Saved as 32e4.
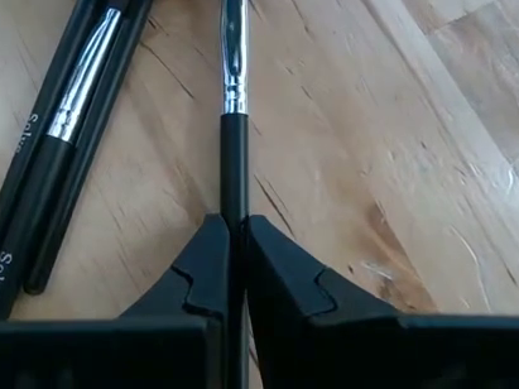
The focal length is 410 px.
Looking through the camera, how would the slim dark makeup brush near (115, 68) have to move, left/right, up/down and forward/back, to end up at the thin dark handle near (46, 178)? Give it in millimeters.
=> 13mm to the left; 24mm down; 7mm back
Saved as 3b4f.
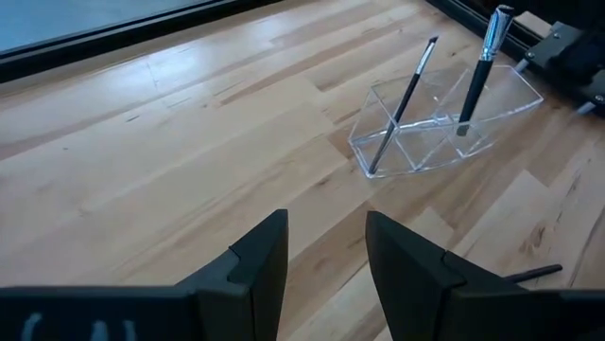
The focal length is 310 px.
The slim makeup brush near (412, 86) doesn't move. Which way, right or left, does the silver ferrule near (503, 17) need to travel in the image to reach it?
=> Left
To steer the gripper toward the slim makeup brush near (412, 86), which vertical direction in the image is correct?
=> Up
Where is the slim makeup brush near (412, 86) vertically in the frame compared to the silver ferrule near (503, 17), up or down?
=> Down
